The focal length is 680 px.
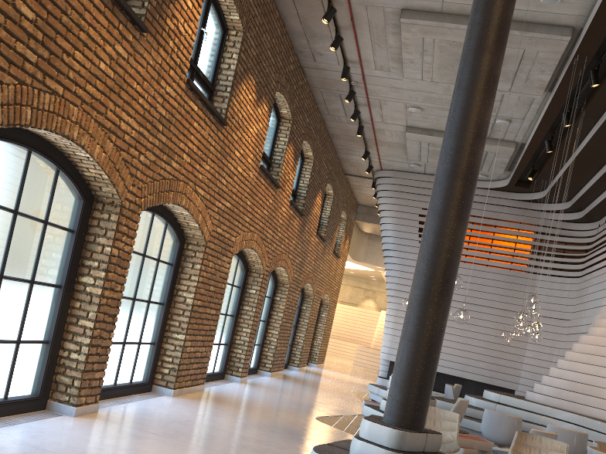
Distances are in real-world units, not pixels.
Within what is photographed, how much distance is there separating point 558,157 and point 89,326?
11335 mm

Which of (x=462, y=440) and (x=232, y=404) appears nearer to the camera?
(x=462, y=440)

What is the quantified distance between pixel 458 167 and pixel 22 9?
3.76 m

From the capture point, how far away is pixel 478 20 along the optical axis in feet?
21.2

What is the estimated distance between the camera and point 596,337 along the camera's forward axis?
12.6 meters

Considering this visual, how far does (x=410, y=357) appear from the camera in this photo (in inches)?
237

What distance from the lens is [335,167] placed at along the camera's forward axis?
1929 centimetres

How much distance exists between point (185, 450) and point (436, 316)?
2642 millimetres

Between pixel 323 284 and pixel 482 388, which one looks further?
pixel 323 284

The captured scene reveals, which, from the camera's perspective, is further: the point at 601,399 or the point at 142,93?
the point at 601,399

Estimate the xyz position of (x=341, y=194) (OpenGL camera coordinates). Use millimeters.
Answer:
(1161, 962, -21244)

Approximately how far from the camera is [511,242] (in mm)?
18446

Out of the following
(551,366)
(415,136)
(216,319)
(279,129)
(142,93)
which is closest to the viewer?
(142,93)

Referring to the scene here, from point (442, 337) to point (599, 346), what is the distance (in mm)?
7504

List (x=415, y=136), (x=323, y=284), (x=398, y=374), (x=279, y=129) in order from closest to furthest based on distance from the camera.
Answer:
(x=398, y=374), (x=279, y=129), (x=415, y=136), (x=323, y=284)

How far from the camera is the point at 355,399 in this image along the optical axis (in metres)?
14.9

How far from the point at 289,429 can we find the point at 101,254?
3636 mm

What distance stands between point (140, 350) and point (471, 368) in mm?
11442

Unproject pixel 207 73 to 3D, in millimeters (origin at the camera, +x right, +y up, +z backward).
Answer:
(-1291, 2051, -9363)

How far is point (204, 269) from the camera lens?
9.78m

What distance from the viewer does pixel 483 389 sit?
1825cm

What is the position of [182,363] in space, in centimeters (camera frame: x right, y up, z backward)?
(-172, -194, -950)

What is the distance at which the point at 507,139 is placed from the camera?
15.0 metres
